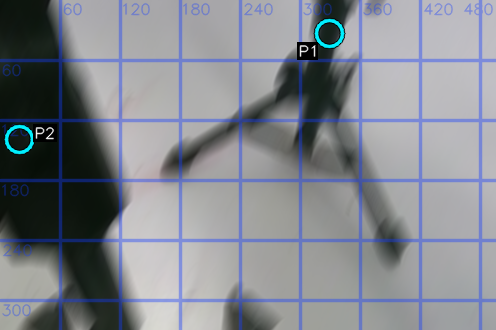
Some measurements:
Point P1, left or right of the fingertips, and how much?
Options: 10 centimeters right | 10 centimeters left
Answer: 10 centimeters right
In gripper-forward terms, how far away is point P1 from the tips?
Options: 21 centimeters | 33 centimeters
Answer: 21 centimeters
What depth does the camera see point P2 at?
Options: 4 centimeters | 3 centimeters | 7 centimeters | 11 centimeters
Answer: 11 centimeters
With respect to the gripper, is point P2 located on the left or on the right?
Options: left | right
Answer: left
